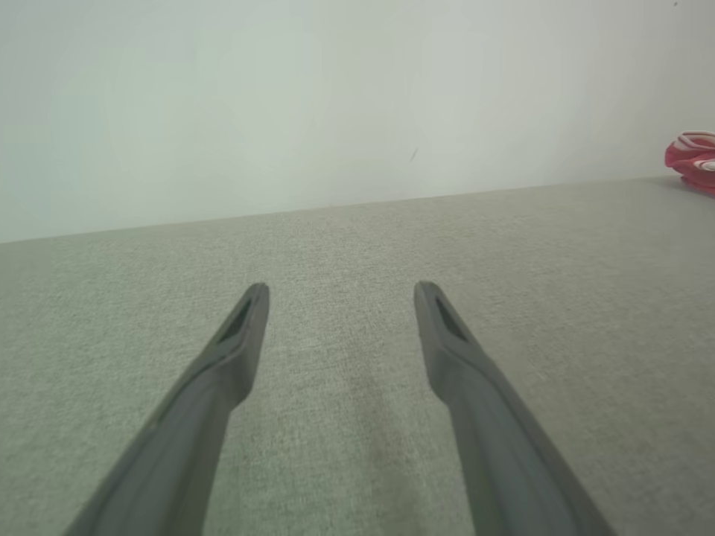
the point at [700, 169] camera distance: 39 cm
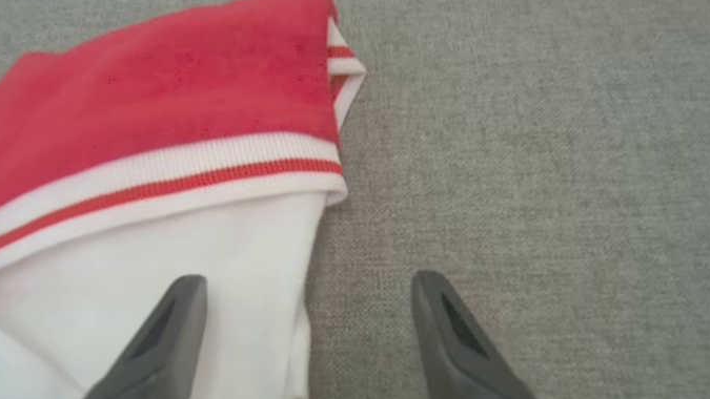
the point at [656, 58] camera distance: 16 cm
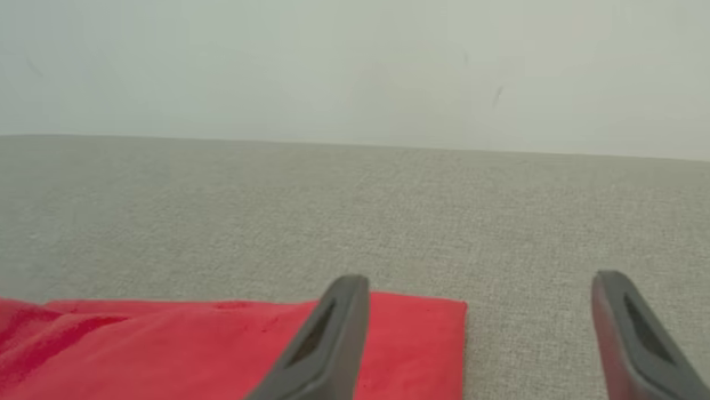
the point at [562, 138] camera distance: 58 cm
